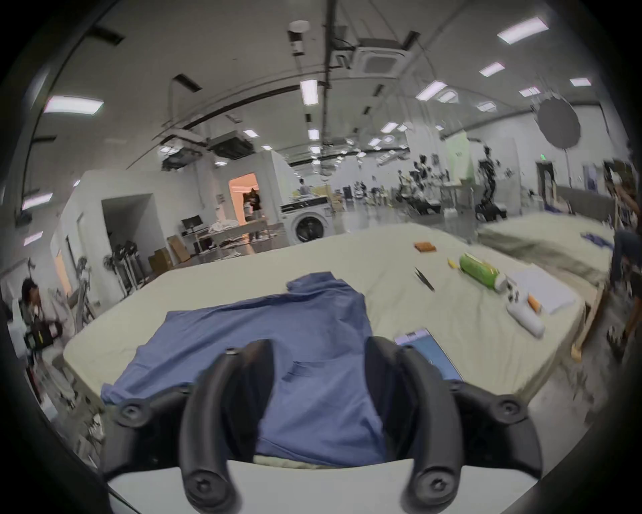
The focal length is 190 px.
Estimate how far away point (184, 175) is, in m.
5.355
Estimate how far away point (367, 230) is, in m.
1.219
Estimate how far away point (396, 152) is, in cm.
719.0
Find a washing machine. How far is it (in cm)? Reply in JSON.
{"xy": [306, 217], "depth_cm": 224.7}
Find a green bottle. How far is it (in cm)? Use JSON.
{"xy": [480, 270], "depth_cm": 39.1}
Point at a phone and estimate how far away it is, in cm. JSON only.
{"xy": [422, 340], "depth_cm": 28.6}
